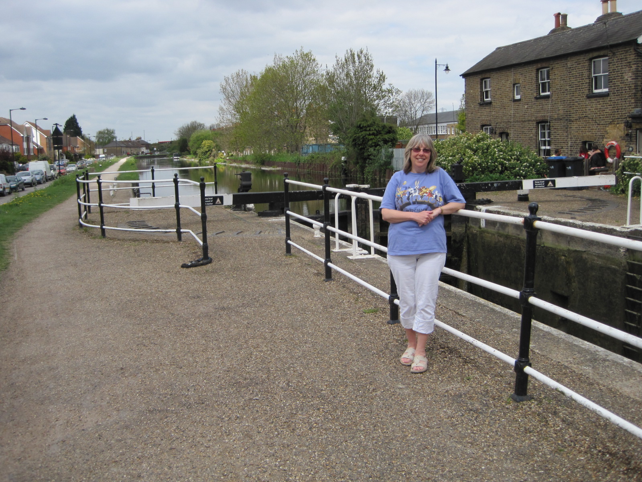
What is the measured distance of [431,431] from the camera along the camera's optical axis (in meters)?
3.25

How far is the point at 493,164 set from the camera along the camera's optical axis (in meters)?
19.0

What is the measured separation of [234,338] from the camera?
503 cm

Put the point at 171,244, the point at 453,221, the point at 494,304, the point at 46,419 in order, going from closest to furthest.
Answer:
the point at 46,419 → the point at 494,304 → the point at 171,244 → the point at 453,221

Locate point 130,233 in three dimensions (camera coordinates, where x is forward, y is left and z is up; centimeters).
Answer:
(1182, 414, 16)

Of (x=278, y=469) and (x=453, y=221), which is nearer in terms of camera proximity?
(x=278, y=469)

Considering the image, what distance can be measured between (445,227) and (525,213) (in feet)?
14.8

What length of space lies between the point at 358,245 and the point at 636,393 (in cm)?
588

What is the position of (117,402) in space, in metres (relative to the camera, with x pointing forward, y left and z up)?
(3.83, 1.43, -1.13)

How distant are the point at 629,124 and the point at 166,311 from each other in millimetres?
22227

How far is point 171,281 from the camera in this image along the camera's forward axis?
24.0 ft

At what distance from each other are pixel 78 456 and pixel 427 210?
107 inches

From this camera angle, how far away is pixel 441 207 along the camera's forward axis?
12.7ft

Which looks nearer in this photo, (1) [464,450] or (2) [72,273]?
(1) [464,450]

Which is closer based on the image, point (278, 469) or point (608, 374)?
point (278, 469)

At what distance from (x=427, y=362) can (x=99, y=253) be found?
7265mm

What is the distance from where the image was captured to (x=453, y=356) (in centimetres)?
432

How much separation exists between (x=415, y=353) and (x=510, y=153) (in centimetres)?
1702

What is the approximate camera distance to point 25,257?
31.3 ft

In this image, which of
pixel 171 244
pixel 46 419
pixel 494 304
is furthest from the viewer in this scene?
pixel 171 244

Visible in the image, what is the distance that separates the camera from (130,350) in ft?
15.8

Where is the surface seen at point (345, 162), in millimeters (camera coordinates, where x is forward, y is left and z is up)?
(42500, -1925, 6119)

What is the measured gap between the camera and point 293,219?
15898 mm
